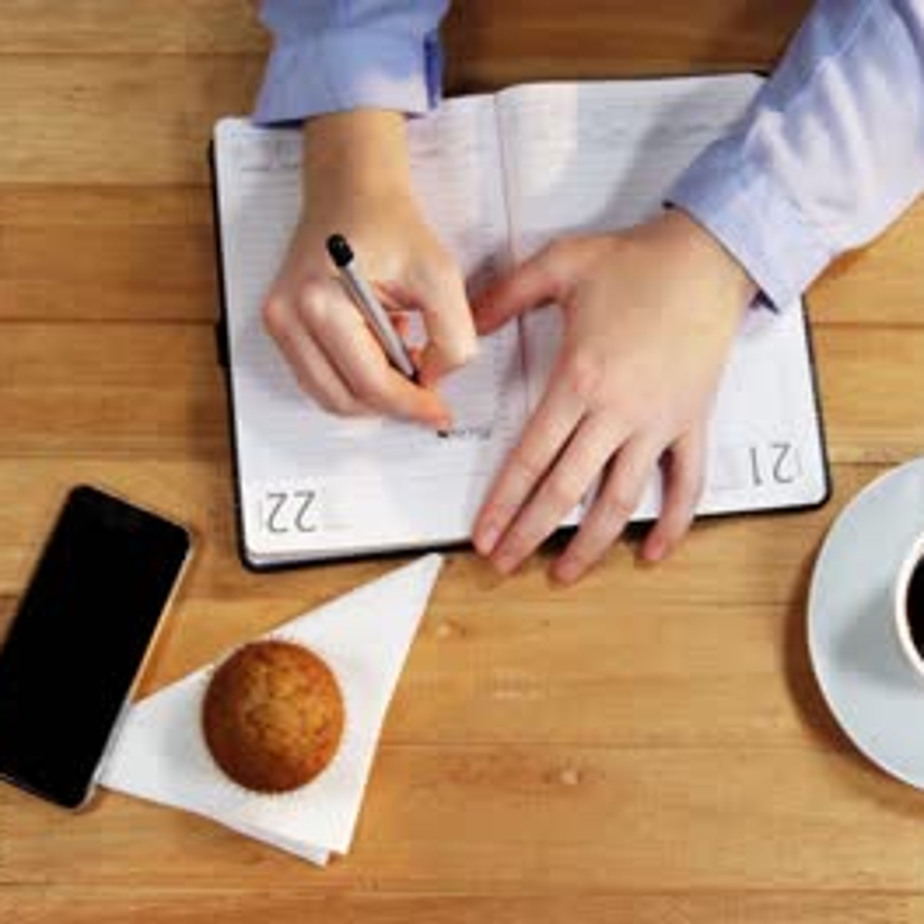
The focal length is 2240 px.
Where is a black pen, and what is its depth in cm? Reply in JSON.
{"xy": [372, 309], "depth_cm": 94.4}
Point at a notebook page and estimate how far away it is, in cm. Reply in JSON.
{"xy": [327, 449], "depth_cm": 101.7}
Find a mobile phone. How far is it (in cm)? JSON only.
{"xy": [75, 645], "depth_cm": 101.2}
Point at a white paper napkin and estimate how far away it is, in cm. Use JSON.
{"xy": [341, 785], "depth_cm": 99.8}
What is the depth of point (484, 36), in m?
1.065
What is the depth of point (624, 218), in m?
1.036
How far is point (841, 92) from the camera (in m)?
0.992
